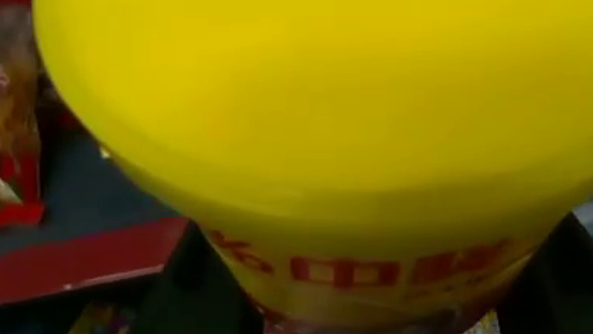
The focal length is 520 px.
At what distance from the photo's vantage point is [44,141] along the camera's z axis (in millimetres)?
511

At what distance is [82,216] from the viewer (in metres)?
0.419

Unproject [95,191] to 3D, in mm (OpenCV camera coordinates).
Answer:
(-165, 20, 439)

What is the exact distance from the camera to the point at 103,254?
1.312 ft

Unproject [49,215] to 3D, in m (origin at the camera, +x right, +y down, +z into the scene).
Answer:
(-0.198, 0.039, 0.431)

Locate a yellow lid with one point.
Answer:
[380, 52]

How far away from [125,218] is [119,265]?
0.035 meters

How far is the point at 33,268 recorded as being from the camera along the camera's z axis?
0.411 metres

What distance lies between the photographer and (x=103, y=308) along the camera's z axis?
2.750 ft

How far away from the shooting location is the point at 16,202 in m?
0.427

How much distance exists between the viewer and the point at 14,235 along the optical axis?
0.424 m

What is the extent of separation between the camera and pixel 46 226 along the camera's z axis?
0.422 metres

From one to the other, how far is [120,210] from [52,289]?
0.078 meters

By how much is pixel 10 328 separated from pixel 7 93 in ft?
1.798
